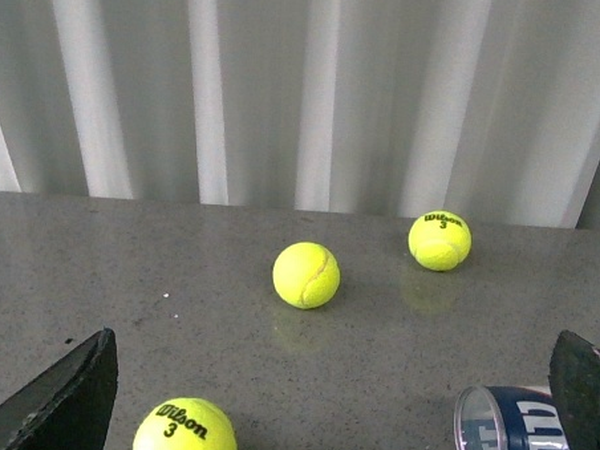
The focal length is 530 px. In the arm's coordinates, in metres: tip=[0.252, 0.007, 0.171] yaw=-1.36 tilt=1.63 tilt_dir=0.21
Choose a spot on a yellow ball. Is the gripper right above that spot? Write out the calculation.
Yellow ball: at (185, 445)
Where the gripper would land: below the image
Gap right in the image ~ -0.061 m
Gap up in the image ~ 0.153 m
Image right, in the arm's axes = (cos(yaw), sin(yaw)) = (cos(-1.36), sin(-1.36)) = (0.209, -0.978)
Image up, in the arm's axes = (-sin(yaw), cos(yaw)) = (0.978, 0.209)
Move = gap right * image right + gap up * image up = -0.061 * (0.209, -0.978) + 0.153 * (0.978, 0.209) = (0.137, 0.092) m
Goal = tip + move = (0.252, 0.007) + (0.137, 0.092) = (0.389, 0.099) m
Length of the move = sqrt(0.137**2 + 0.092**2) = 0.165 m
Lined up (within 0.02 m)? 0.165 >= 0.02, so no
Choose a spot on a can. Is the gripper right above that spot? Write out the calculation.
Can: at (513, 449)
Where the gripper would land: below the image
Gap right in the image ~ 0.140 m
Gap up in the image ~ 0.151 m
Image right, in the arm's axes = (cos(yaw), sin(yaw)) = (cos(-1.36), sin(-1.36)) = (0.209, -0.978)
Image up, in the arm's axes = (-sin(yaw), cos(yaw)) = (0.978, 0.209)
Move = gap right * image right + gap up * image up = 0.140 * (0.209, -0.978) + 0.151 * (0.978, 0.209) = (0.177, -0.105) m
Goal = tip + move = (0.252, 0.007) + (0.177, -0.105) = (0.429, -0.098) m
Length of the move = sqrt(0.177**2 + (-0.105)**2) = 0.206 m
Lined up (within 0.02 m)? 0.206 >= 0.02, so no
